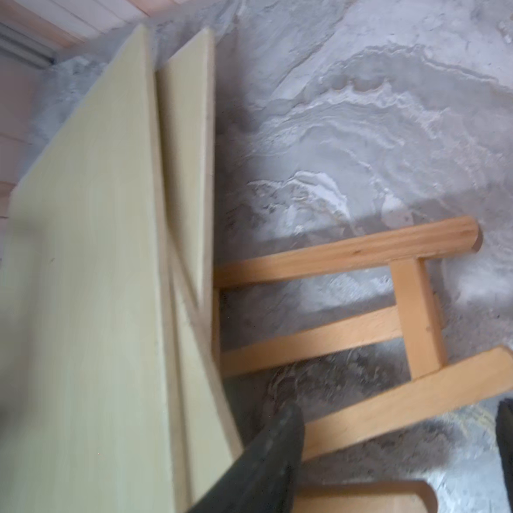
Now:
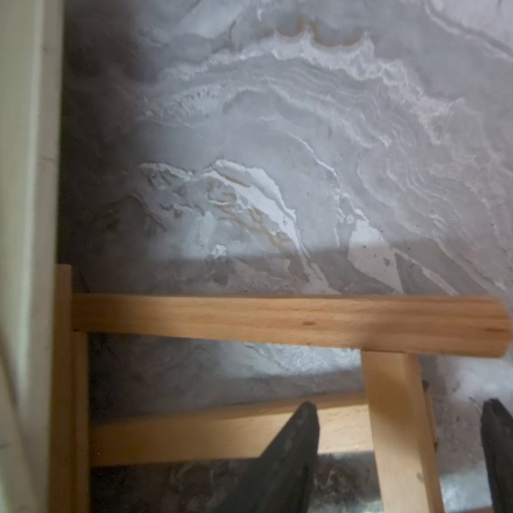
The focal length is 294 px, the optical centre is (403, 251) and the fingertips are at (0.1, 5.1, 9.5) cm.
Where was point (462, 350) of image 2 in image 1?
[450, 248]
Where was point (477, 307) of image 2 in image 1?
[456, 221]
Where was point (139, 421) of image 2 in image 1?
[251, 344]
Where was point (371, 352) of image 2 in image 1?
[395, 261]
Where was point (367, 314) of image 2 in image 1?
[392, 238]
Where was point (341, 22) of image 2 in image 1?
[370, 75]
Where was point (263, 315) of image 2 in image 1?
[329, 253]
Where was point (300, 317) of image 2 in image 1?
[352, 249]
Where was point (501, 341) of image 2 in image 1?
[473, 237]
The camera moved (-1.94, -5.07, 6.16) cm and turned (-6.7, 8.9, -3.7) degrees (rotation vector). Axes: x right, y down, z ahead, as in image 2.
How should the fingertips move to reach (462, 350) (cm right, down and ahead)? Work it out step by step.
In image 1: (450, 248)
Lens distortion: small
Corrected for the turn = (450, 248) rotated by (6.7, -8.9, 3.7) degrees = (405, 215)
Parallax in y = 215 - 350 = -135 px
Pixels from centre = 215 - 251 = -36 px
Depth = (focal length * move down - pixels from centre * move ahead) / parallax = (294 * (-5.07) - (-36) * 6.16) / (-135) = (-1490.58 - (-221.76)) / (-135) = -1268.82 / (-135) = 9.4 cm
Right of the camera ≈ 1.9 cm
Down from the camera ≈ 3.0 cm
Offset = (right, down, depth) - fingertips = (1.9, 3.0, 9.4) - (0.1, 5.1, 9.5) = (1.8, -2.1, -0.1) cm
Would closing now pinch that exact spot? no
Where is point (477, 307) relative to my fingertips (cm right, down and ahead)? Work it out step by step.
In image 1: (456, 221)
Lens distortion: small
Corrected for the turn = (456, 221) rotated by (6.7, -8.9, 3.7) degrees = (413, 188)
Parallax in y = 188 - 307 = -119 px
Pixels from centre = 188 - 251 = -63 px
Depth = (focal length * move down - pixels from centre * move ahead) / parallax = (294 * (-5.07) - (-63) * 6.16) / (-119) = (-1490.58 - (-388.08)) / (-119) = -1102.5 / (-119) = 9.3 cm
Right of the camera = (x - centre x) * depth / focal length = (477 - 403) * 9.3 / 294 = 2.3 cm
Down from the camera = (y - centre y) * depth / focal length = (307 - 251) * 9.3 / 294 = 1.8 cm
Offset = (right, down, depth) - fingertips = (2.3, 1.8, 9.3) - (0.1, 5.1, 9.5) = (2.2, -3.3, -0.2) cm
Would closing now pinch that exact spot? no
